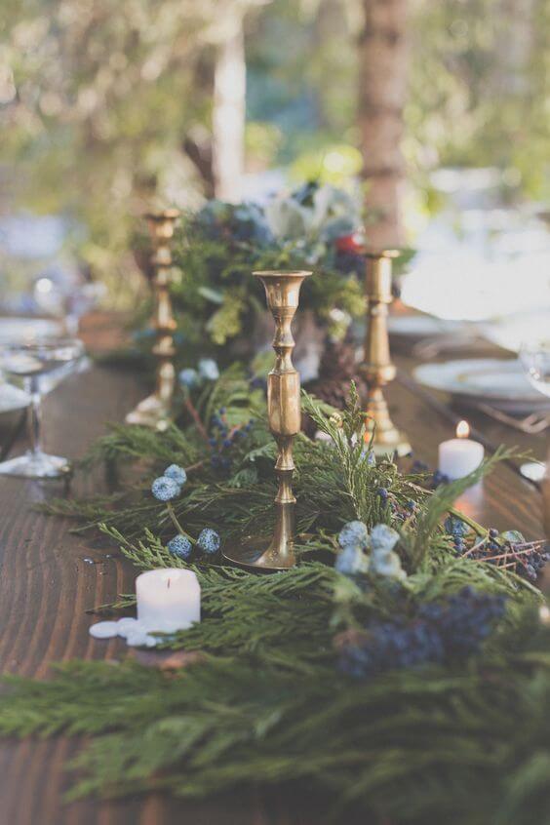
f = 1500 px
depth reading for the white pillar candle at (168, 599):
103 centimetres
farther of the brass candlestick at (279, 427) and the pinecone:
The pinecone
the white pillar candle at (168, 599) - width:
4 centimetres
